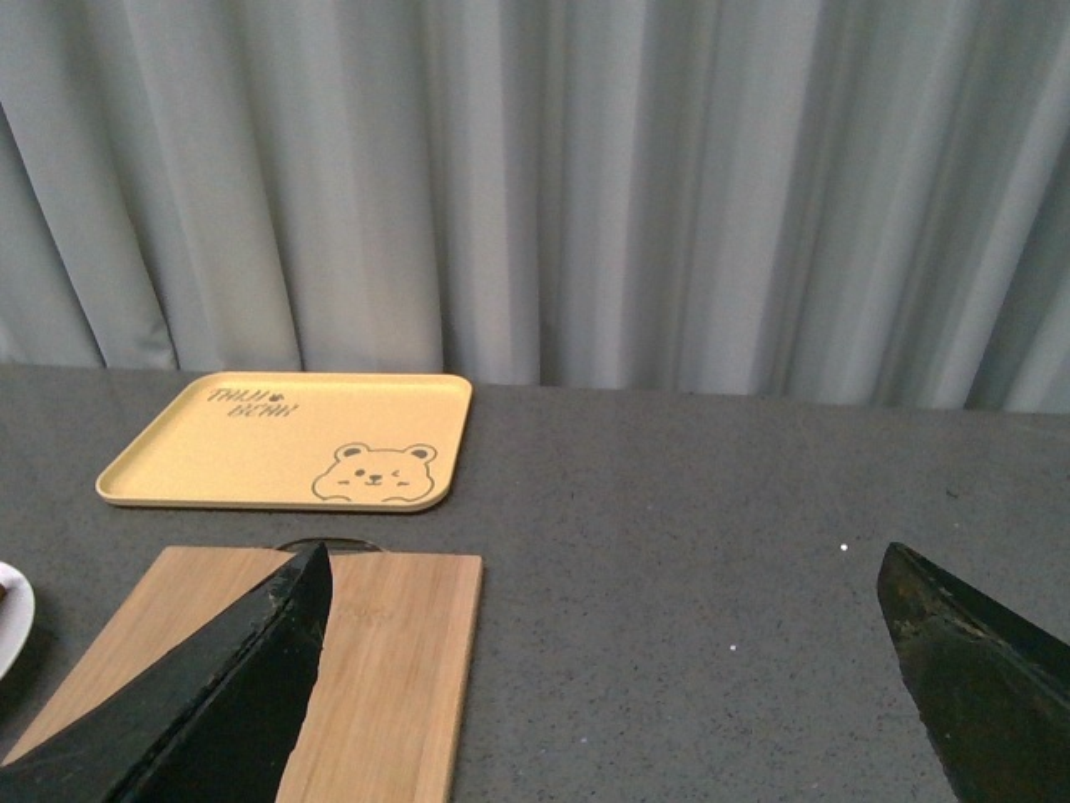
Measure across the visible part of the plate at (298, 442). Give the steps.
True span ≈ 31.4 cm
Opposite edges: (136, 438), (459, 444)
Span in pixels = √((459 - 136)² + (444 - 438)²) = 323 px
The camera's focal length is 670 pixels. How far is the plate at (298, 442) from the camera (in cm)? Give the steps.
Distance = focal length × true span / span in pixels = 670 × 31.4 / 323 = 65.1 cm
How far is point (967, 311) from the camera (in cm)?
67.2
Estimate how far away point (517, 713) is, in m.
0.393
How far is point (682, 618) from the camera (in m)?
0.456
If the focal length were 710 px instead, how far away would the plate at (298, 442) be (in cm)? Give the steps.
Distance = focal length × true span / span in pixels = 710 × 31.4 / 323 = 69.0 cm
